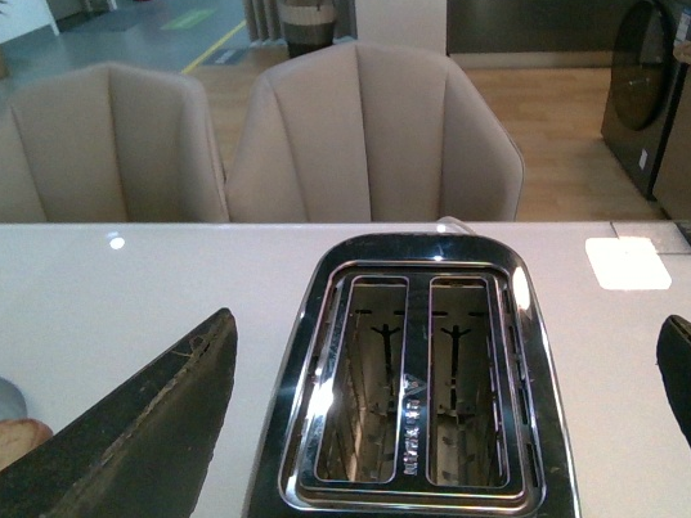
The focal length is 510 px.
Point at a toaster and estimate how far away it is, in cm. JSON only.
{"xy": [417, 288], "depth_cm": 33.4}
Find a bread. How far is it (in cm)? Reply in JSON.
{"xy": [12, 442], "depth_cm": 41.4}
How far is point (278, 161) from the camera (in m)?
0.841
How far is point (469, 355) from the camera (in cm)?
37.1
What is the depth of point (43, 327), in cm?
57.8
